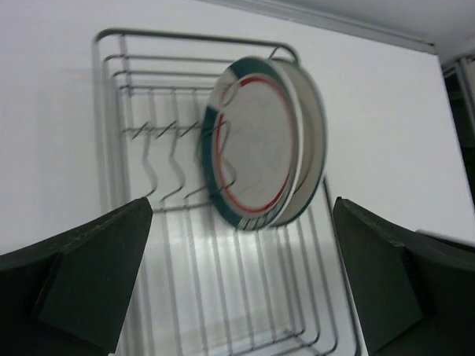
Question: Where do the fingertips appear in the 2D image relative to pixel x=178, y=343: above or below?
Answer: above

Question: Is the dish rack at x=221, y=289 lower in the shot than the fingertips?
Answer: yes

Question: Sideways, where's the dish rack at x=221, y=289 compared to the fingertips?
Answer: 3.7 centimetres left

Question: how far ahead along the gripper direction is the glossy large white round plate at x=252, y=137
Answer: 17.4 centimetres

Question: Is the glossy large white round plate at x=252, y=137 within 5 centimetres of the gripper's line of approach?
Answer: no

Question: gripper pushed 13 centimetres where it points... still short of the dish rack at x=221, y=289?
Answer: no

